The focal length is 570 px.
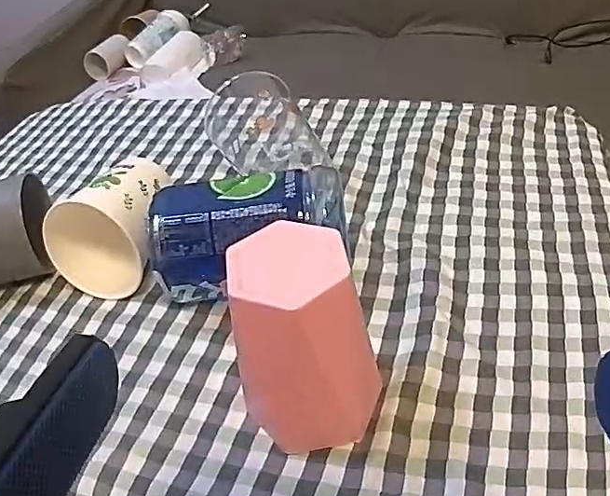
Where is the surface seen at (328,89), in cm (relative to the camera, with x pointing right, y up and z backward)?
(4.0, 28.0, -99.5)

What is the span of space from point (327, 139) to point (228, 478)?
0.297 m

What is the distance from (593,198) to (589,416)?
0.183 meters

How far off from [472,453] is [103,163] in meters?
0.394

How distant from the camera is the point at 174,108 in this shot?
0.556 metres

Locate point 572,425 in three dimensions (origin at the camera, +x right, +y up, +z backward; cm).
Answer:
(12.8, -9.0, -25.0)

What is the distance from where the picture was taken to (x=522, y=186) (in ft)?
1.298

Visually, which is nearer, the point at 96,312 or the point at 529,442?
the point at 529,442

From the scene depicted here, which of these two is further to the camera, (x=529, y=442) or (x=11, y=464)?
(x=529, y=442)

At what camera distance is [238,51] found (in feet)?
3.683

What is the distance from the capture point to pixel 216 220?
1.013ft

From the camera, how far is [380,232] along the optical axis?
377 mm

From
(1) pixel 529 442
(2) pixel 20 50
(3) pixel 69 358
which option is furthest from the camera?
(2) pixel 20 50

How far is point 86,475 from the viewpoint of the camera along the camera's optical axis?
0.263 meters

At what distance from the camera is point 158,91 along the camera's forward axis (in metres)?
1.065

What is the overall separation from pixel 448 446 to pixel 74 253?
0.257 m

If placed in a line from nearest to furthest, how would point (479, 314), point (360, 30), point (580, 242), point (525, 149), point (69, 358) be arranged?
point (69, 358)
point (479, 314)
point (580, 242)
point (525, 149)
point (360, 30)

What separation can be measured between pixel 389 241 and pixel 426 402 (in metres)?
0.125

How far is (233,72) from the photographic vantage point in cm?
110.0

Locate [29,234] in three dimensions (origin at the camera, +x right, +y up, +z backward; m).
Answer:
(-0.183, 0.005, -0.349)

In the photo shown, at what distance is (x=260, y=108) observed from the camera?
0.398m

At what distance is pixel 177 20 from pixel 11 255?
0.986 meters

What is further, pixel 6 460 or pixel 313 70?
pixel 313 70
